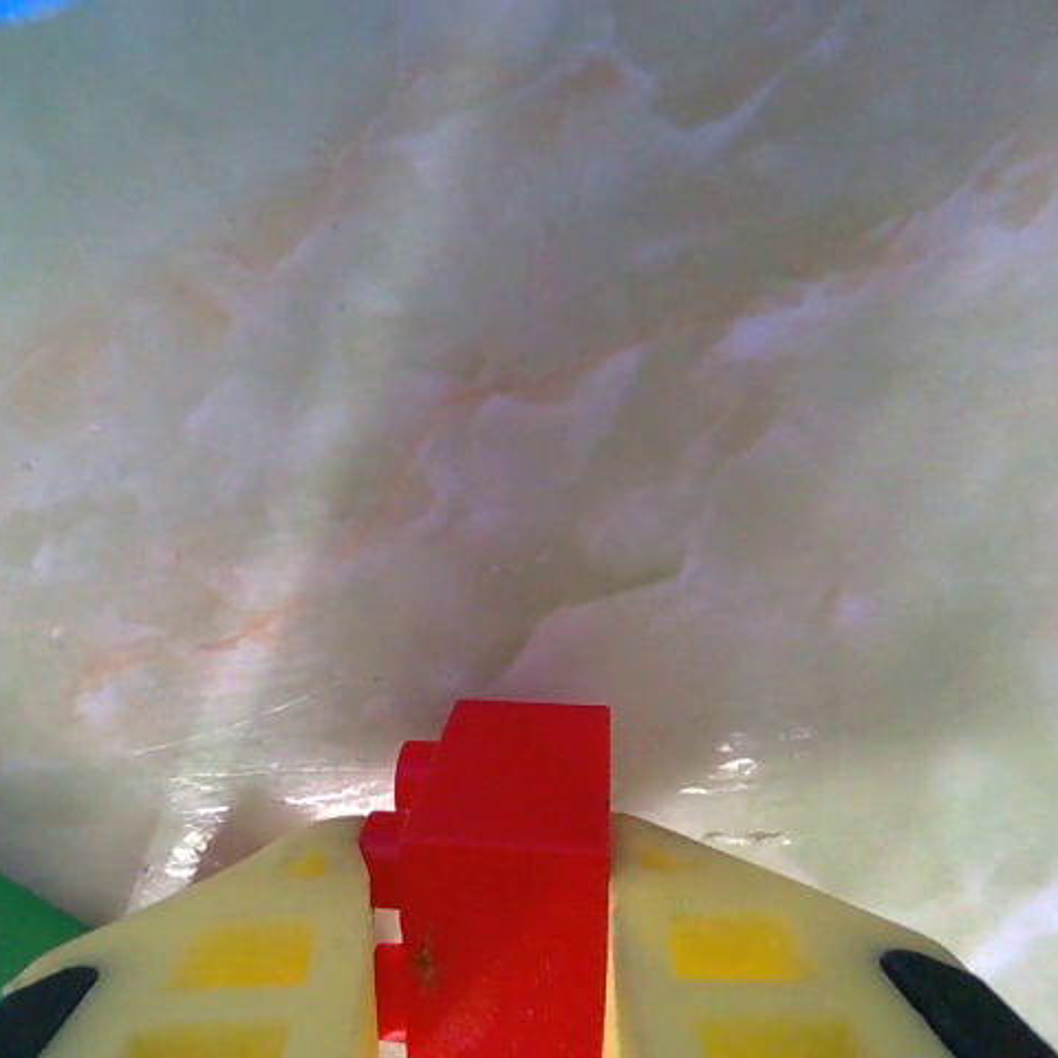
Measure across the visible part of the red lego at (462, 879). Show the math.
True size: about 2.2 cm
Endpoints: (371, 879), (609, 879)
Size in the image = 609 - 371 = 238 px
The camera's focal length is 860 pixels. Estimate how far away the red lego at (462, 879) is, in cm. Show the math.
Depth = focal length * true size / size in the image = 860 * 2.2 / 238 = 7.9 cm
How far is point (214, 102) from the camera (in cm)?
10.0
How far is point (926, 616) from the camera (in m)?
0.108
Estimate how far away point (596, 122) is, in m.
0.099
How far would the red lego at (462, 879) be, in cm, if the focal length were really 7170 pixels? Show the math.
Depth = focal length * true size / size in the image = 7170 * 2.2 / 238 = 66.3 cm
